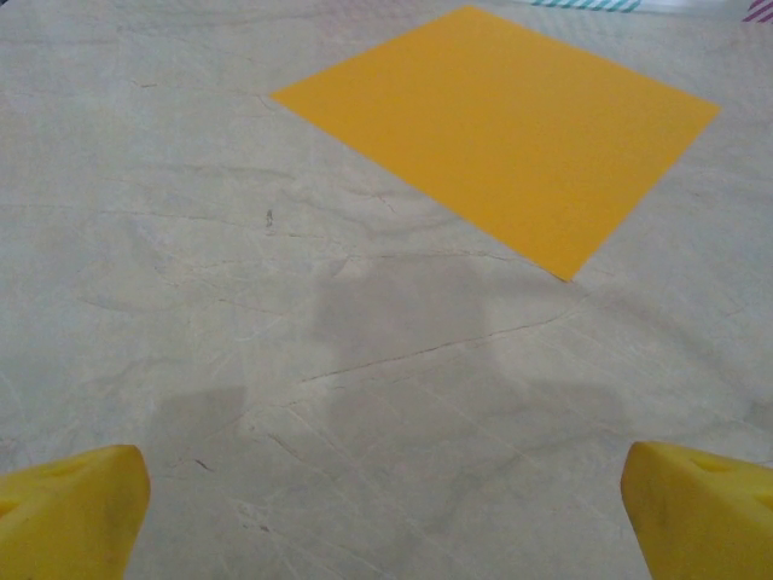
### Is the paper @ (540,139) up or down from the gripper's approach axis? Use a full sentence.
In gripper coordinates, the vertical direction toward the paper @ (540,139) is up.

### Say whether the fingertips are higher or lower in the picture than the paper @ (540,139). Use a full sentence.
The fingertips are lower in the picture.

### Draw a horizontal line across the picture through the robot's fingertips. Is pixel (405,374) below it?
No.

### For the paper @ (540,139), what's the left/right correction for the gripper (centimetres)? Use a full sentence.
The left/right displacement of the paper @ (540,139) relative to the tool tip is 8.8 centimetres right.

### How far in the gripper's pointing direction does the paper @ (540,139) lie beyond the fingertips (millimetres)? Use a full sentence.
Along where the gripper points, the separation between its tips and the paper @ (540,139) is 203 millimetres.

